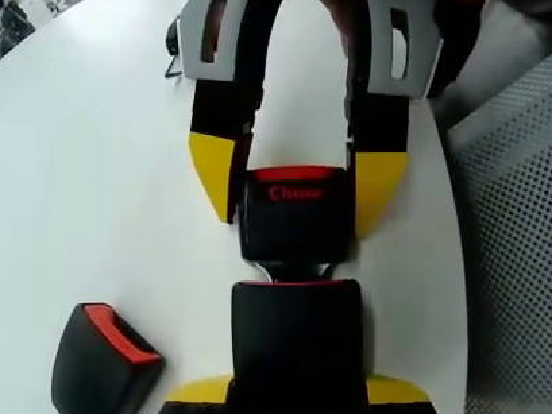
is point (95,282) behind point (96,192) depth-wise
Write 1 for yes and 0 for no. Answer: 0
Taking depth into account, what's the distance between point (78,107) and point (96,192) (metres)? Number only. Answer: 0.111
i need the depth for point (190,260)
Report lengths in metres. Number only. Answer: 0.142
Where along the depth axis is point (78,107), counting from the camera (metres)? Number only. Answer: 0.207
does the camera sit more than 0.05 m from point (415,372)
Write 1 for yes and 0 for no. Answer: 1
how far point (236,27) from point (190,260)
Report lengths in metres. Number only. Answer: 0.111
